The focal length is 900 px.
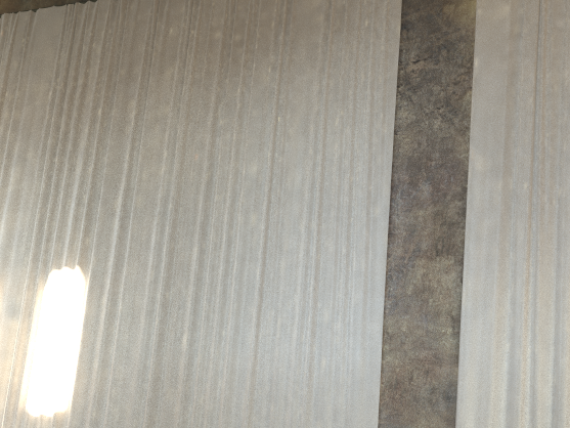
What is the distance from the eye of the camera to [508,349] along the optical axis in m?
10.0

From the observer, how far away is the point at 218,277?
11533 millimetres

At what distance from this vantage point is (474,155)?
35.9 feet

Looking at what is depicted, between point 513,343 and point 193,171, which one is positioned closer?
point 513,343

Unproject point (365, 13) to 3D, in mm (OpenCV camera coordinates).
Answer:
(1054, -2600, 12181)

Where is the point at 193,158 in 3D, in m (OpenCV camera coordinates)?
(-1.24, -0.74, 12.28)

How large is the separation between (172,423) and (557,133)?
5.79 meters

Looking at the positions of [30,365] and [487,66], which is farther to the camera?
[30,365]

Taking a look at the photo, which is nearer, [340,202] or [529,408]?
[529,408]

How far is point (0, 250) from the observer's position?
42.2 ft

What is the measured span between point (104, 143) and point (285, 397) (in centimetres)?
472

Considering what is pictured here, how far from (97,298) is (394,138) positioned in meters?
4.45

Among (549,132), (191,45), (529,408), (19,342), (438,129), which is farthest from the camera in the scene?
(191,45)

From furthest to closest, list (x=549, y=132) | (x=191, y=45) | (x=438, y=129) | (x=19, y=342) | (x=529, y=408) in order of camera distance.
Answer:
(x=191, y=45) → (x=19, y=342) → (x=438, y=129) → (x=549, y=132) → (x=529, y=408)

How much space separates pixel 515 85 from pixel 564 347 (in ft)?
10.8

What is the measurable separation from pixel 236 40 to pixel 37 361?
5191mm

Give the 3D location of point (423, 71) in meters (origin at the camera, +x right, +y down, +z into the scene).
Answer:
(1.75, -1.80, 11.77)

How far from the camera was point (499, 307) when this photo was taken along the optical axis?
33.3 ft

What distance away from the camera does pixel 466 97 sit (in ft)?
37.5

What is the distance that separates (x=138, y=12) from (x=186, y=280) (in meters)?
4.32

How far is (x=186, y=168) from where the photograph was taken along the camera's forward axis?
12335 mm

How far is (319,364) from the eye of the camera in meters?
10.7

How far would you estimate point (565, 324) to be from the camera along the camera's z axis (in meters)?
9.81
